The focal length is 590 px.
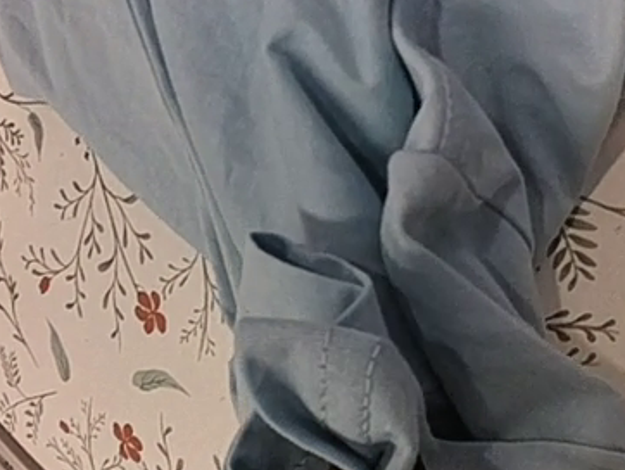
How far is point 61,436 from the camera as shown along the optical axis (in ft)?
0.879

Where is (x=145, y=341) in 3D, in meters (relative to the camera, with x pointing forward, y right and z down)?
(0.230, -0.067, 0.043)

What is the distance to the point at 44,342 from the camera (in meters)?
0.271

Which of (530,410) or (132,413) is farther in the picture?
(132,413)

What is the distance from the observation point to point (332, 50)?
153 millimetres

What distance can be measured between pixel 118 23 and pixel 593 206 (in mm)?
186

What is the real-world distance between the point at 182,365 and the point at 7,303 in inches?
5.30

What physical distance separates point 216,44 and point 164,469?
168 millimetres

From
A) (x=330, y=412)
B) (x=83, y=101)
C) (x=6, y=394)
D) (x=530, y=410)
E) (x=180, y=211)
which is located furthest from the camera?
(x=6, y=394)

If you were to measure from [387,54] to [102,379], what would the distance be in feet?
0.615

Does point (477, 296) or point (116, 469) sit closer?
point (477, 296)

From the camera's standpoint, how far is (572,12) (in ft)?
0.414

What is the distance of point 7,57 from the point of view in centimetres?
27.0

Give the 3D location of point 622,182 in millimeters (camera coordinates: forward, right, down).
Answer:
(137, 80, -12)

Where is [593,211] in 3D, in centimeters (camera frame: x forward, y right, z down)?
(14.2, 7.3, -0.5)

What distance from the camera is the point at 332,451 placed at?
0.082 metres

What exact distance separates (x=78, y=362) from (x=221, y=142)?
0.142 m

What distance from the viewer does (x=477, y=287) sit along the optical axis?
12.5 cm

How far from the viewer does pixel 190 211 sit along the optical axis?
0.208 m

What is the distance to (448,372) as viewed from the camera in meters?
0.124

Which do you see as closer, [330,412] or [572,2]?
[330,412]

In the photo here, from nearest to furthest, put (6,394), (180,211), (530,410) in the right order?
(530,410) < (180,211) < (6,394)

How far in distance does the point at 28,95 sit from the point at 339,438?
263mm
